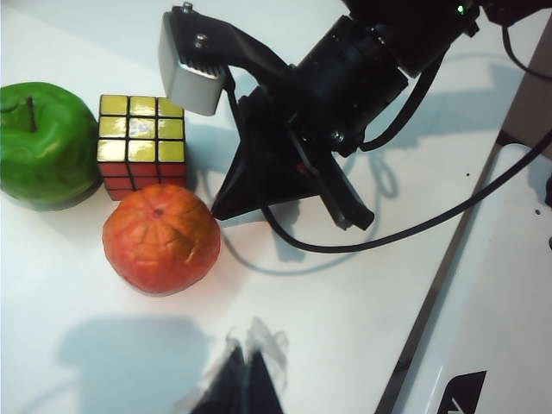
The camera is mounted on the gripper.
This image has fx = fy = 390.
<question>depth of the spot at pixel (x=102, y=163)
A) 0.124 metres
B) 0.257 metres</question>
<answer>B</answer>
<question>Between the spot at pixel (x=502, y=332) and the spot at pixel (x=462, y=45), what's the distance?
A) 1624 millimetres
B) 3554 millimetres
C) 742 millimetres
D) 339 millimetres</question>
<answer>D</answer>
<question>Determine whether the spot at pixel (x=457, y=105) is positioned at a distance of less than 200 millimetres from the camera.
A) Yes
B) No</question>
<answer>B</answer>
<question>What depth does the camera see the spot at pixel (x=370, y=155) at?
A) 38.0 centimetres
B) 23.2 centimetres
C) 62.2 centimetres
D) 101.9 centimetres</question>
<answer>A</answer>
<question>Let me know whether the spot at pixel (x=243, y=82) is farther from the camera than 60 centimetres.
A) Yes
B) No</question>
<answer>B</answer>
